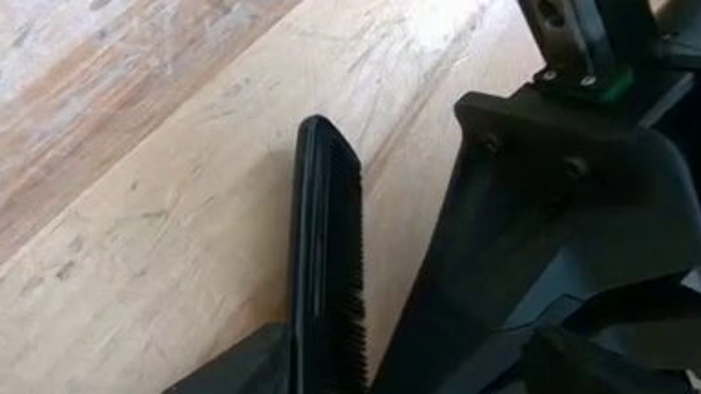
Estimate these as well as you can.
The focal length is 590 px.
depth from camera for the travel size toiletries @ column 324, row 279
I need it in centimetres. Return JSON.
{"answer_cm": 12.5}
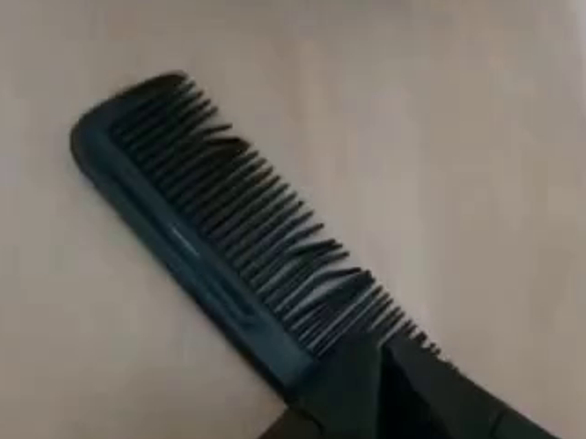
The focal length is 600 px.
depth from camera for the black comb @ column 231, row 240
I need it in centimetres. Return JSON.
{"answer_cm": 11.7}
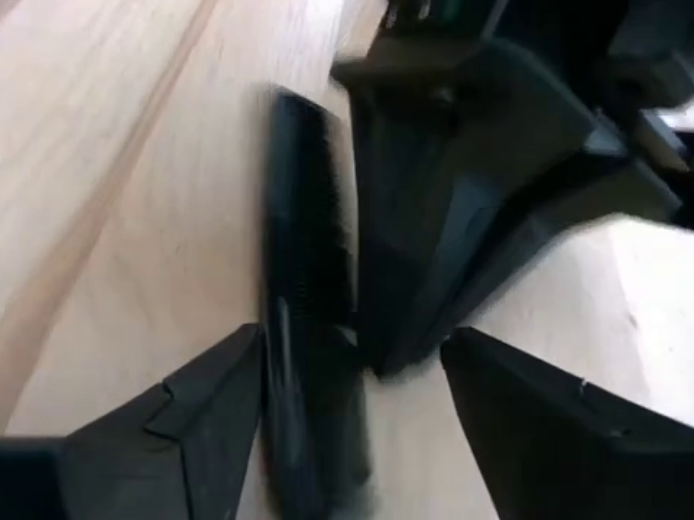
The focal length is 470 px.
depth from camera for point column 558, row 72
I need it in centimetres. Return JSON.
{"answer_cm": 10.5}
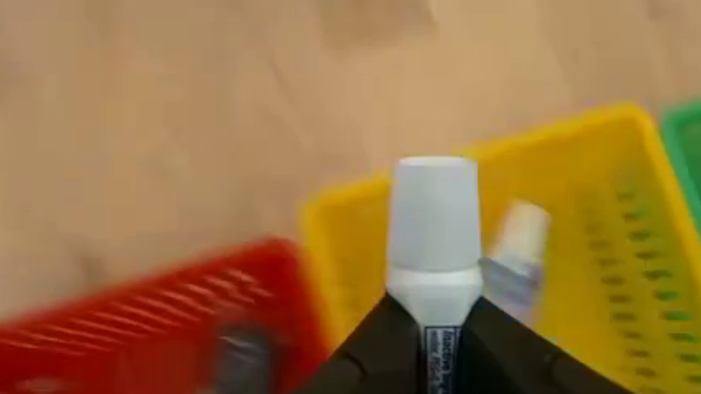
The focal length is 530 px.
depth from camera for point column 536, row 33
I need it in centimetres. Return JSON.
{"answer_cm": 24.8}
